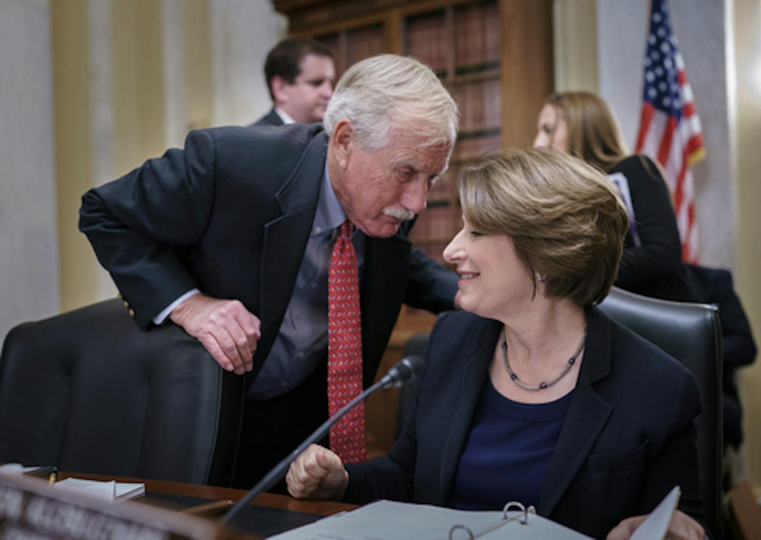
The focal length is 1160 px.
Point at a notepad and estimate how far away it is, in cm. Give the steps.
Position in the image: (104, 488)
Opposite edges: (55, 484), (145, 492)
Apparent size = sqrt((145 - 55)^2 + (492 - 484)^2) = 90 px
Physical size: about 12.0 cm
Distance = focal length * physical size / apparent size = 1160 * 12.0 / 90 = 154.7 cm
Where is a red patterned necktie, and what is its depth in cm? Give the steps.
Position in the image: (344, 347)
Opposite edges: (342, 224), (348, 462)
Apparent size = sqrt((348 - 342)^2 + (462 - 224)^2) = 238 px
Physical size: about 41.6 cm
Distance = focal length * physical size / apparent size = 1160 * 41.6 / 238 = 202.8 cm
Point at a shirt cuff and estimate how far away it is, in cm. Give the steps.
Position in the image: (172, 306)
Opposite edges: (153, 322), (197, 289)
Apparent size = sqrt((197 - 153)^2 + (322 - 289)^2) = 55 px
Physical size: about 9.1 cm
Distance = focal length * physical size / apparent size = 1160 * 9.1 / 55 = 191.9 cm
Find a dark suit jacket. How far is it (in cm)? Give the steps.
Position in the image: (244, 233)
Opposite edges: (86, 194), (454, 285)
Apparent size = sqrt((454 - 86)^2 + (285 - 194)^2) = 379 px
Physical size: about 65.8 cm
Distance = focal length * physical size / apparent size = 1160 * 65.8 / 379 = 201.4 cm
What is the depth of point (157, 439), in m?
1.771
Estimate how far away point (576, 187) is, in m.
1.734
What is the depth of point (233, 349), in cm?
181.5
